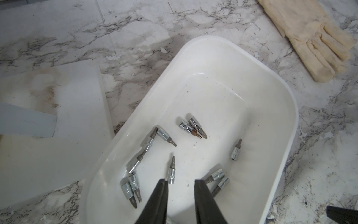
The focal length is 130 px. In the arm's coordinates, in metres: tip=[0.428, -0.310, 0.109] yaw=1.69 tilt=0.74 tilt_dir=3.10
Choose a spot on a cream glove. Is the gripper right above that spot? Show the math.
Cream glove: pixel (310, 38)
Where the gripper would land: (171, 169)
Error right in the picture: about 0.276 m
Error up in the picture: about 0.229 m
Picture right, in the arm's axes = (cos(yaw), sin(yaw)) = (cos(1.69), sin(1.69)) = (-0.119, 0.993)
Picture up, in the arm's axes = (-sin(yaw), cos(yaw)) = (-0.993, -0.119)
Move = error right * picture right + error up * picture up = 0.276 * (-0.119, 0.993) + 0.229 * (-0.993, -0.119) = (-0.260, 0.247) m
New position = tip + move = (0.428, -0.310) + (-0.260, 0.247) = (0.168, -0.063) m
Distance to move = sqrt((-0.260)^2 + 0.247^2) = 0.359 m
Lined up (within 0.02 m)? 0.359 >= 0.02, so no
